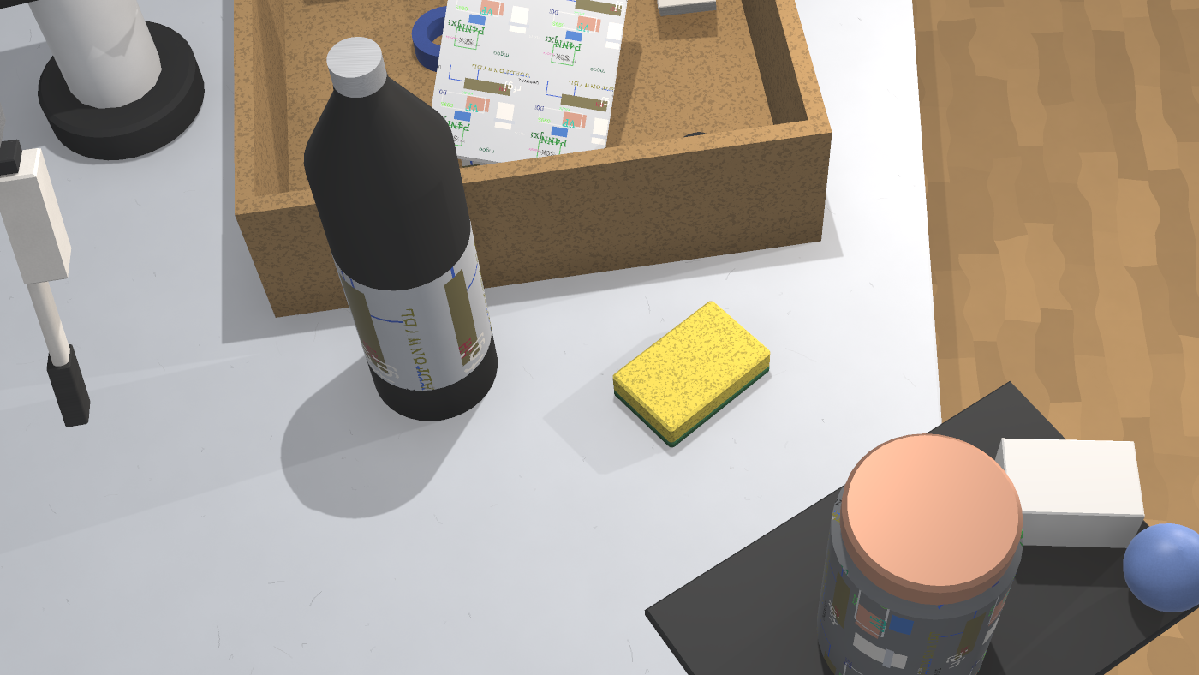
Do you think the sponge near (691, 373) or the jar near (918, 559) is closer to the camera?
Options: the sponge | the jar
the jar
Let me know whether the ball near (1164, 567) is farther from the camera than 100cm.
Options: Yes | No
No
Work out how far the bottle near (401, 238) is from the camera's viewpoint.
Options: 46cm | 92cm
92cm
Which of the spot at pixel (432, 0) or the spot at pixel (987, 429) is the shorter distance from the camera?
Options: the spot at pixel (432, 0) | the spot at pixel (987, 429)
the spot at pixel (987, 429)
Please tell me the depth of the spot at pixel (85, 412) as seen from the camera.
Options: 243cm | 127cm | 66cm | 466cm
66cm
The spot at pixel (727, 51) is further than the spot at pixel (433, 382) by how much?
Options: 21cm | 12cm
21cm
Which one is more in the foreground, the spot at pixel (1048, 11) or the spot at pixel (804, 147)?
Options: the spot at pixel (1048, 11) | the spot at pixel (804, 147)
the spot at pixel (804, 147)
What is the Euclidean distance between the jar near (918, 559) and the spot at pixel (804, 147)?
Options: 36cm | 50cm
50cm
